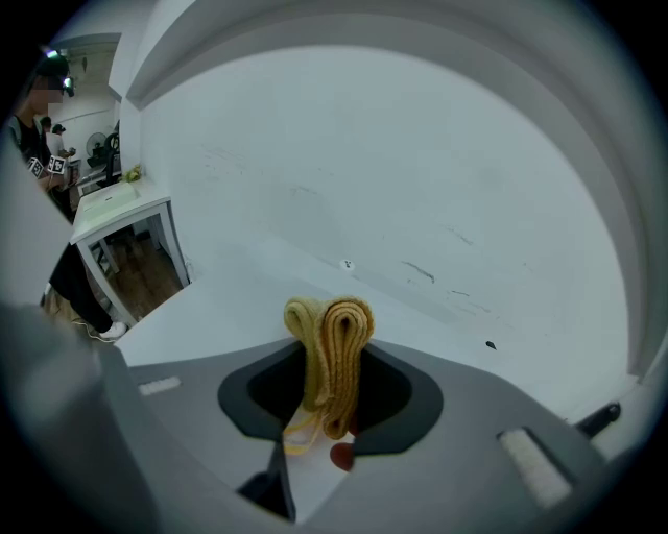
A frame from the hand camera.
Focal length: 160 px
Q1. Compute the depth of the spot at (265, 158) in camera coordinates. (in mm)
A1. 311 mm

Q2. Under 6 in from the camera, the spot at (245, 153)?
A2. nope

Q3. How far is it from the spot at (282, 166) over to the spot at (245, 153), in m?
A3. 0.129 m

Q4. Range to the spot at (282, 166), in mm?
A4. 307 mm

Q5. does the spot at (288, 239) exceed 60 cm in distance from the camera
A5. nope

